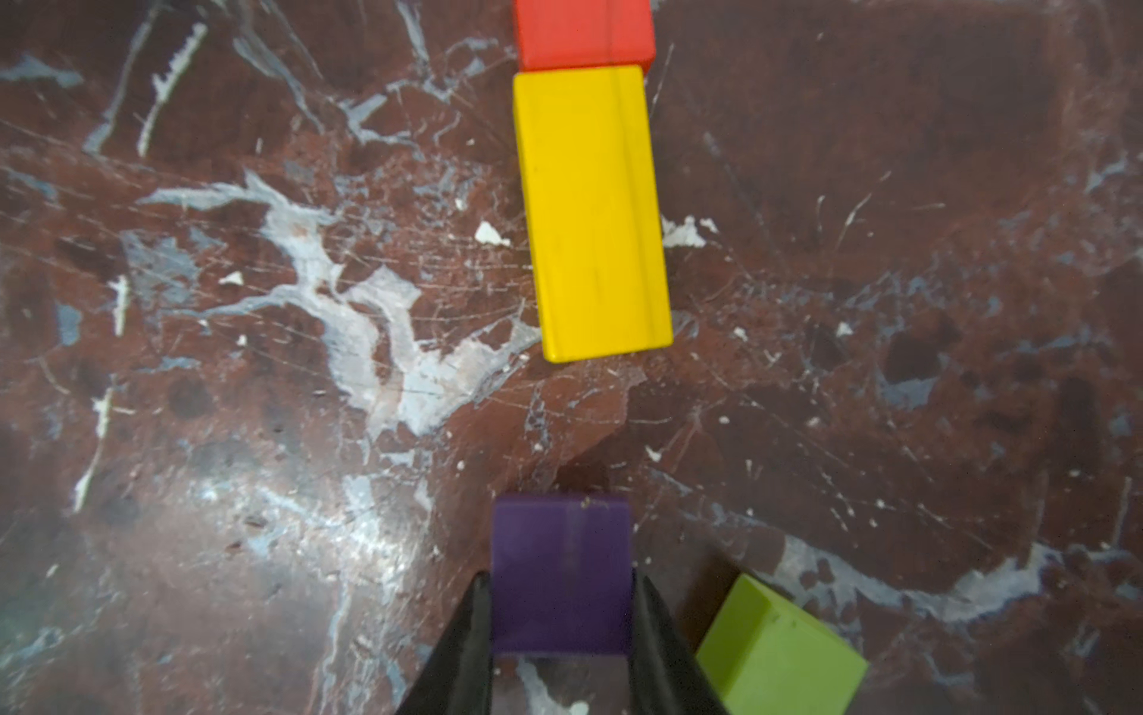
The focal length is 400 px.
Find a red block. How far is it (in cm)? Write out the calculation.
Position in the image: (569, 33)
Endpoints: (517, 36), (653, 36)
Size in pixels = 653 - 517 = 136 px
True size ≈ 3.0 cm
Depth = focal length * true size / size in pixels = 400 * 3.0 / 136 = 8.8 cm
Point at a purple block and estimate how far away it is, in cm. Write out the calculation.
Position in the image: (561, 537)
Endpoints: (491, 574), (631, 574)
Size in pixels = 631 - 491 = 140 px
True size ≈ 3.0 cm
Depth = focal length * true size / size in pixels = 400 * 3.0 / 140 = 8.6 cm
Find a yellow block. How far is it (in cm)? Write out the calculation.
Position in the image: (581, 110)
Endpoints: (527, 219), (657, 204)
Size in pixels = sqrt((657 - 527)^2 + (219 - 204)^2) = 131 px
True size ≈ 2.9 cm
Depth = focal length * true size / size in pixels = 400 * 2.9 / 131 = 8.9 cm
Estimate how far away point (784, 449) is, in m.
0.11
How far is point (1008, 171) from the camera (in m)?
0.12
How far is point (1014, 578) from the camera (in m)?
0.12
